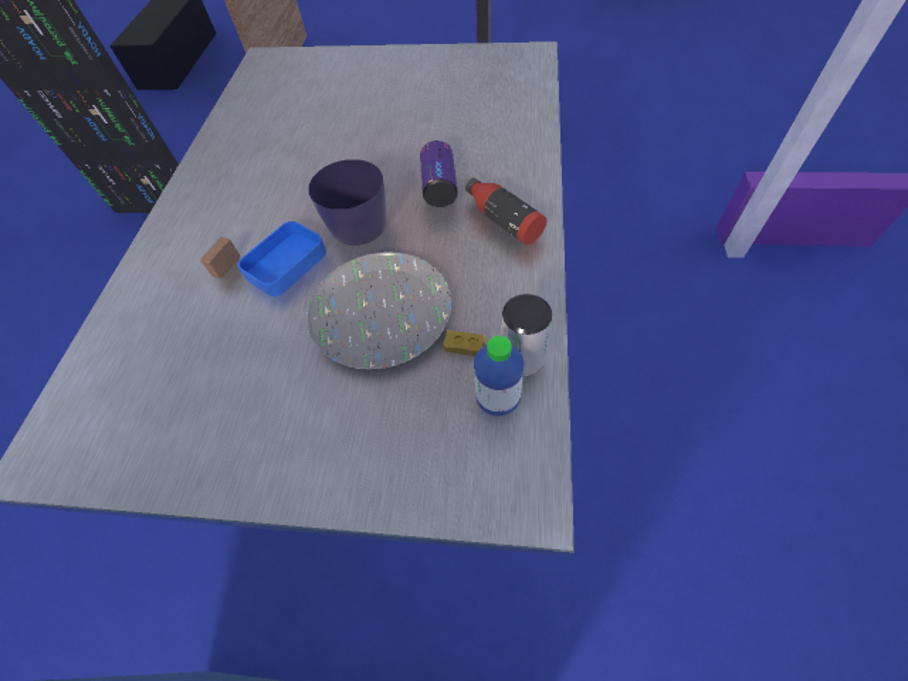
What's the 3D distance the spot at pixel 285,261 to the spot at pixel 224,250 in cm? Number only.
10.4
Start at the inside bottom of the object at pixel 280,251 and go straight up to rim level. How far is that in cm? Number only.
2.8
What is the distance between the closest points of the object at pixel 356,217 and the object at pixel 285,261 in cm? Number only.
2.0
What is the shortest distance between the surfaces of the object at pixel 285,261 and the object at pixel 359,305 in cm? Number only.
5.2
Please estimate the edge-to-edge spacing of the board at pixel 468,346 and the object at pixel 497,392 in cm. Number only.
3.7
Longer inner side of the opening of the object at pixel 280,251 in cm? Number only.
13.0
